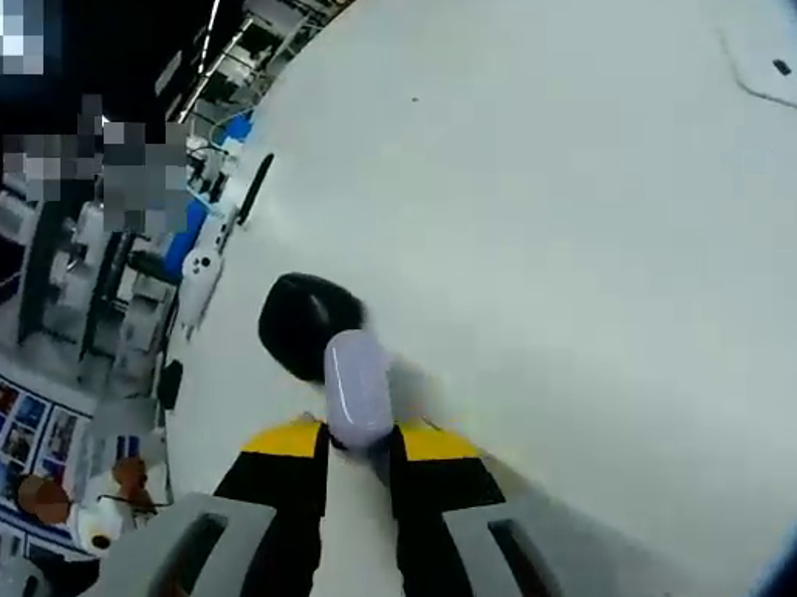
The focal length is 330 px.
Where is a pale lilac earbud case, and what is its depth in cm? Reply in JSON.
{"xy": [358, 385], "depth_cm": 10.9}
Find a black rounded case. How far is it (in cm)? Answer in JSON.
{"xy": [302, 325], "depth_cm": 16.4}
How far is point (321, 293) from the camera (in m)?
0.164
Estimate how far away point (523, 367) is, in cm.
9.5
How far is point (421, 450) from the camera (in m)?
0.084
